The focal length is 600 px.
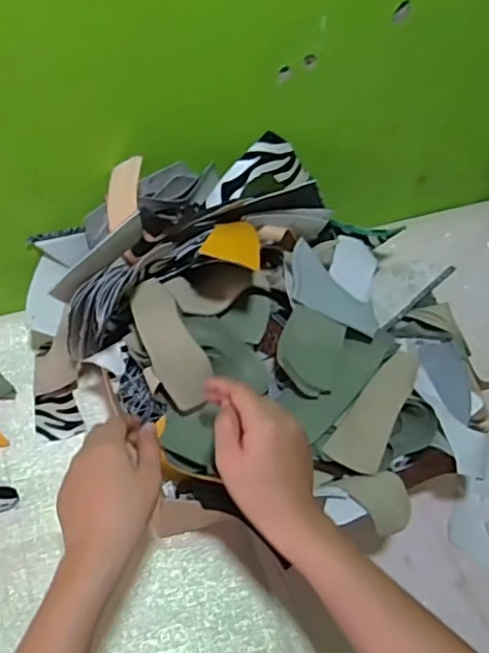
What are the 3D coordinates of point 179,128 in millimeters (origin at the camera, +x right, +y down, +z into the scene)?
(-66, -190, 584)

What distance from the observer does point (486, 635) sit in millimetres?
584

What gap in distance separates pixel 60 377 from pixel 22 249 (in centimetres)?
14.3

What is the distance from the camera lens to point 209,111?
583 mm

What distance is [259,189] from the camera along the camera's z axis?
2.069 feet

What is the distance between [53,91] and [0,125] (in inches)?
2.30

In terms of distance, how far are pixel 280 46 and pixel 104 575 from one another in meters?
0.466

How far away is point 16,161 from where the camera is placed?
55.3 centimetres

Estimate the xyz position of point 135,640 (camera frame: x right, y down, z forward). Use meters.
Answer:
(-0.102, 0.288, 0.533)

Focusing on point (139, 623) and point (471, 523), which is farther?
point (471, 523)

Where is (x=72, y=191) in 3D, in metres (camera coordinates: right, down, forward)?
(-0.177, -0.136, 0.598)

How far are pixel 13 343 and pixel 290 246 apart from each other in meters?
0.333

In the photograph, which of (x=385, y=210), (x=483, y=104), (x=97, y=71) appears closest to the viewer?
(x=97, y=71)

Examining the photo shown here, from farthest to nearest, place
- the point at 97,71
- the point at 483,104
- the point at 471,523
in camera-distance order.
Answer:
1. the point at 483,104
2. the point at 471,523
3. the point at 97,71

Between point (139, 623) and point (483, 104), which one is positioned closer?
point (139, 623)

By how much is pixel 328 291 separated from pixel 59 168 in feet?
0.946

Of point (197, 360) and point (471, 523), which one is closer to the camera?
point (197, 360)

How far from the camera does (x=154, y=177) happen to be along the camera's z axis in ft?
2.019

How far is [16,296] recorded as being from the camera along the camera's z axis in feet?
2.177

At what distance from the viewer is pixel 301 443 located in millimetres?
444

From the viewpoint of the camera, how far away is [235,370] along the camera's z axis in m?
0.559

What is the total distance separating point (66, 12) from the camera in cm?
45.7

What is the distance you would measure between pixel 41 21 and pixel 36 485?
0.422 metres
